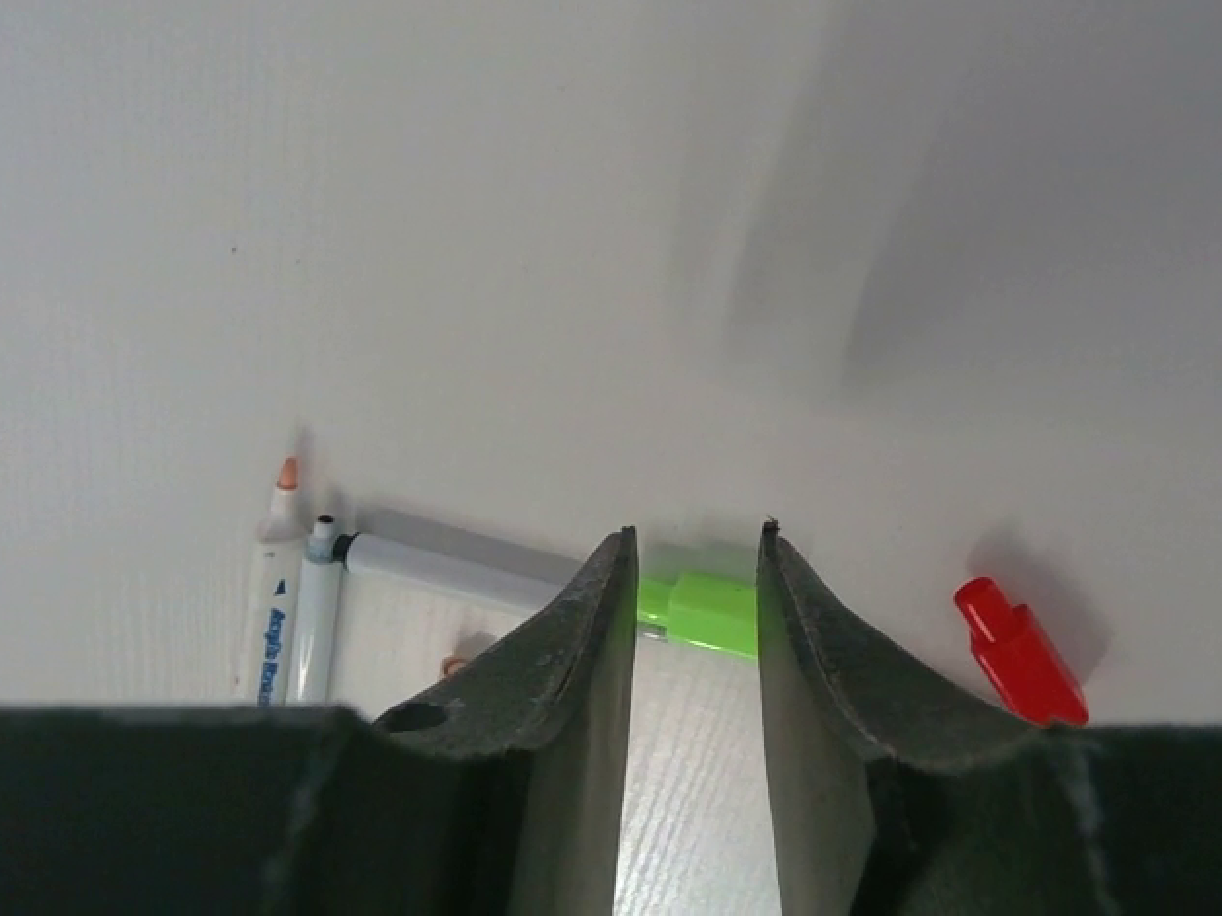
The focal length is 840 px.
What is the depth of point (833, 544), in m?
0.18
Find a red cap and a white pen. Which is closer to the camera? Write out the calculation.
Red cap: pixel (1020, 653), depth ≈ 16.6 cm
White pen: pixel (458, 570), depth ≈ 20.0 cm
Compare the depths: 16.6 < 20.0
Answer: red cap
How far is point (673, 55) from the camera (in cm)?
15.4
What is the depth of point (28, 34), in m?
0.18
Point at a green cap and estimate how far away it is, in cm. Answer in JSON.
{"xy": [708, 612], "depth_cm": 18.1}
